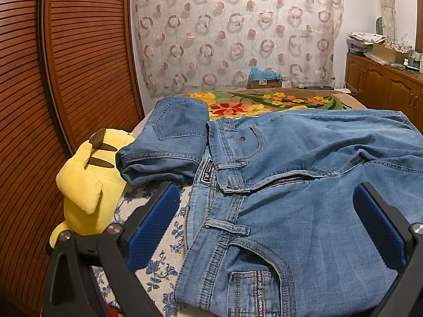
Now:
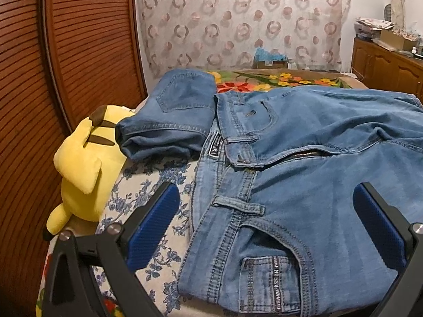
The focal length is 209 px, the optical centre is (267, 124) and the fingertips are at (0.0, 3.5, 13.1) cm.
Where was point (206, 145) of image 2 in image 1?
[199, 171]
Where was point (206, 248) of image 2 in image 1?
[199, 264]
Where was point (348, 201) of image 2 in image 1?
[328, 221]
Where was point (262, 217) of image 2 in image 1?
[248, 237]
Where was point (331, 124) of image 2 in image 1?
[315, 148]
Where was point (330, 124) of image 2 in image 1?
[314, 149]
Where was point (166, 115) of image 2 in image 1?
[161, 143]
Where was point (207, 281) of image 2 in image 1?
[200, 291]
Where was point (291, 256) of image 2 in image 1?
[273, 271]
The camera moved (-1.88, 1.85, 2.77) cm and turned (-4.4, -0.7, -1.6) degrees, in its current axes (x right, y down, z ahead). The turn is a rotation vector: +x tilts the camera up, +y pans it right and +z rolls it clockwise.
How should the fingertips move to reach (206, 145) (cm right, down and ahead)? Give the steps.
Match in image 1: (199, 171)
Lens distortion: small
With the camera's turn undone = (199, 171) rotated by (4.4, 0.7, 1.6) degrees = (202, 152)
Disparity in y = 152 - 145 = 7 px, too small to triangulate
Estimated depth ≈ 31.3 cm
Right of the camera ≈ -9.4 cm
Down from the camera ≈ 3.2 cm
Offset = (right, down, depth) - fingertips = (-9.4, 3.2, 31.3) - (0.0, 3.5, 13.1) = (-9.4, -0.3, 18.2) cm
If I closed now, would that point be between the fingertips? no
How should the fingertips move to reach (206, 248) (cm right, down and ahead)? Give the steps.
Match in image 1: (199, 264)
Lens distortion: too large to triangulate
Estimated depth ≈ 17.0 cm
Right of the camera ≈ -5.9 cm
Down from the camera ≈ 12.0 cm
Offset = (right, down, depth) - fingertips = (-5.9, 12.0, 17.0) - (0.0, 3.5, 13.1) = (-5.9, 8.5, 3.9) cm
If I closed now, would that point be between the fingertips? no
